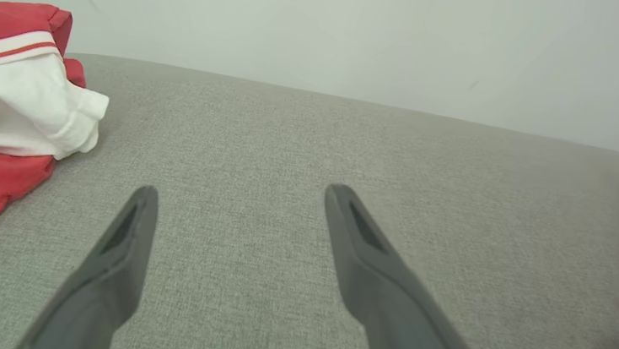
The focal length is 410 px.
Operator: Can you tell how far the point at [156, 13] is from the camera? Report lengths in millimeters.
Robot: About 579 millimeters
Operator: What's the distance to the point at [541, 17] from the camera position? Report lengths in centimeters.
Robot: About 60.9 centimeters
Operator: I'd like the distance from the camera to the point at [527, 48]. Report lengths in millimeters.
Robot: About 629 millimeters
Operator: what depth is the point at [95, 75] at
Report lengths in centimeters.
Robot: About 38.7 centimeters
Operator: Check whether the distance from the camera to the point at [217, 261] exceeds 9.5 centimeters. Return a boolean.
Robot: True
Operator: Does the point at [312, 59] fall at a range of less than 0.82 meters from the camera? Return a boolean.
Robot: True
